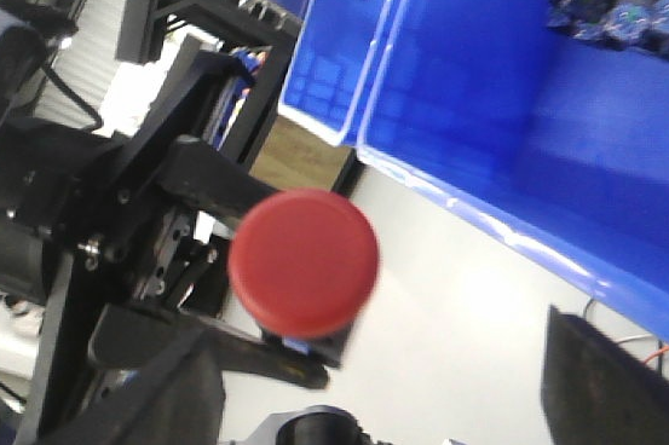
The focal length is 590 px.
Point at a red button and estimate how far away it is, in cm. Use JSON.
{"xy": [305, 252], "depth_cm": 14.9}
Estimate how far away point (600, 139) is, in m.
0.478
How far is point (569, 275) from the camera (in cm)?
24.9
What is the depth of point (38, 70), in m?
0.208
